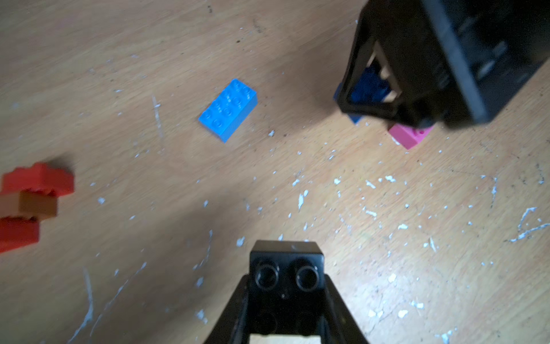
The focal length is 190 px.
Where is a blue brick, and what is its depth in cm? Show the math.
Position in the image: (235, 103)
Opposite edges: (211, 130), (247, 86)
Apparent size = √((247 - 211)² + (130 - 86)²) = 57 px
Actual size ≈ 6.1 cm
Depth = focal length · actual size / apparent size = 190 · 6.1 / 57 = 20.3 cm
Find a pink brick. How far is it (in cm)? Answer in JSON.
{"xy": [407, 135], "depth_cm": 21.3}
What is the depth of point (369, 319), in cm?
18.0
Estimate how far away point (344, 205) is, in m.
0.207
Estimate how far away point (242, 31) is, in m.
0.261
